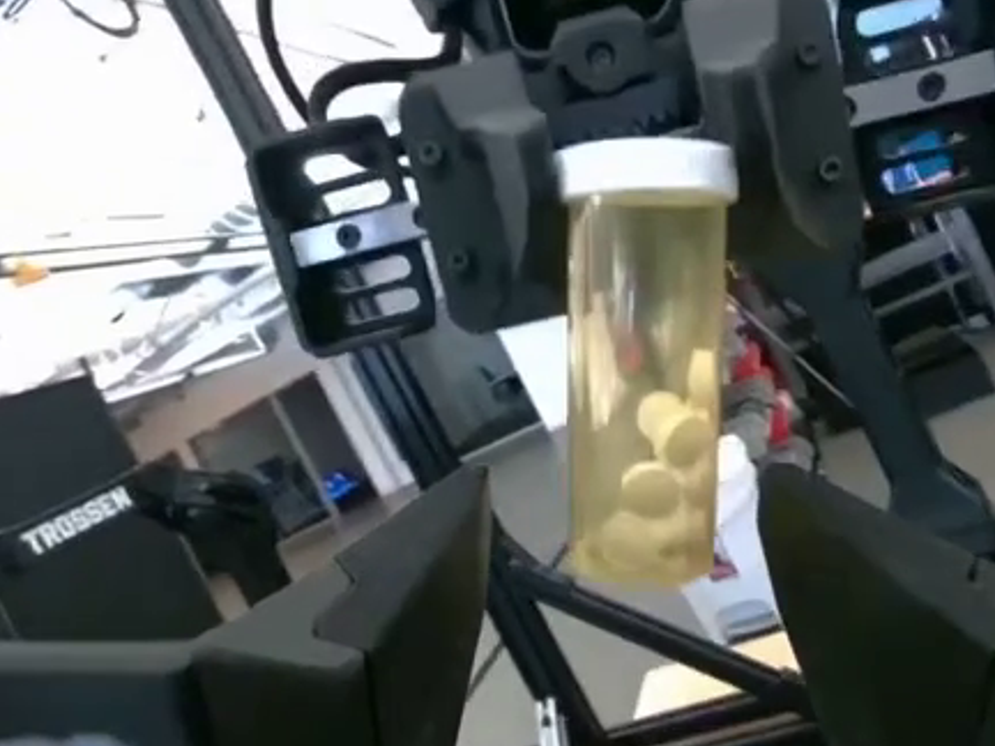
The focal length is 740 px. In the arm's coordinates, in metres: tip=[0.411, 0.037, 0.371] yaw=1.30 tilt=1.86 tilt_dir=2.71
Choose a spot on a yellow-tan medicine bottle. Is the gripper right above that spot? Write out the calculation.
Yellow-tan medicine bottle: pixel (646, 385)
Spot straight below the gripper: (623, 491)
Error right in the picture ≈ 0.010 m
Error up in the picture ≈ -0.005 m (as if seen from straight overhead; perspective puts the point's pixel above the landing spot)
Picture right, in the arm's axes = (cos(yaw), sin(yaw)) = (cos(1.30), sin(1.30)) = (0.267, 0.964)
Picture up, in the arm's axes = (-sin(yaw), cos(yaw)) = (-0.964, 0.267)
Move = error right × picture right + error up × picture up = 0.010 × (0.267, 0.964) + (-0.005) × (-0.964, 0.267) = (0.007, 0.008) m
Goal = tip + move = (0.411, 0.037) + (0.007, 0.008) = (0.418, 0.045) m
Distance to move = √(0.007² + 0.008²) = 0.011 m
Lined up (within 0.02 m)? 0.011 < 0.02, so yes
